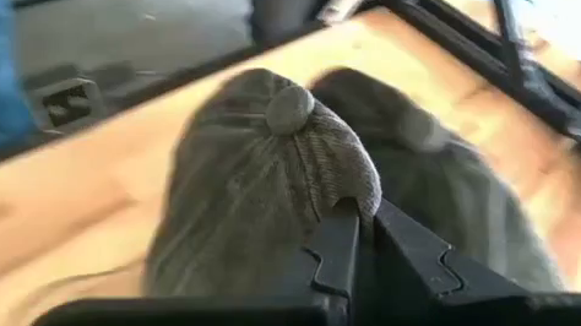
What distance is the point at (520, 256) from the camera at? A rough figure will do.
Estimated at 14cm.
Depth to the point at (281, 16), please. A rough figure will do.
I'd estimate 128cm.
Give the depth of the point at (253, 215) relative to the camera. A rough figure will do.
It's about 13cm away.
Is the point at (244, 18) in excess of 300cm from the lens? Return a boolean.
False
